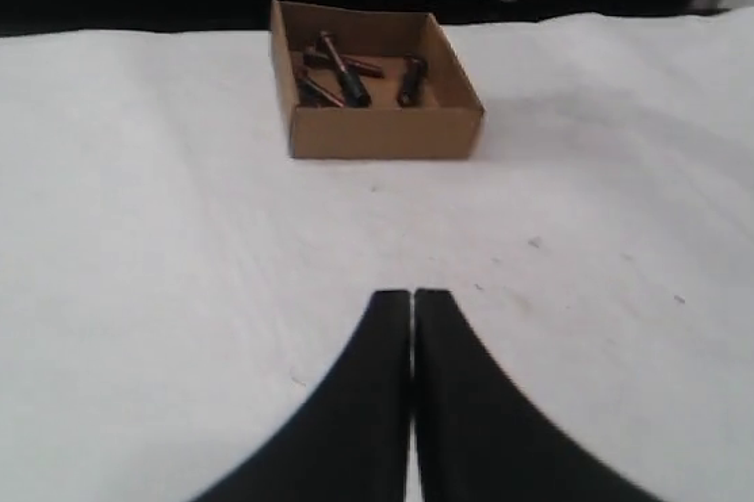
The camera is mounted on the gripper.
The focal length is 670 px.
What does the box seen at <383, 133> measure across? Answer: 15.4 centimeters
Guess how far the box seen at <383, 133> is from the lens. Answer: 50.4 centimeters
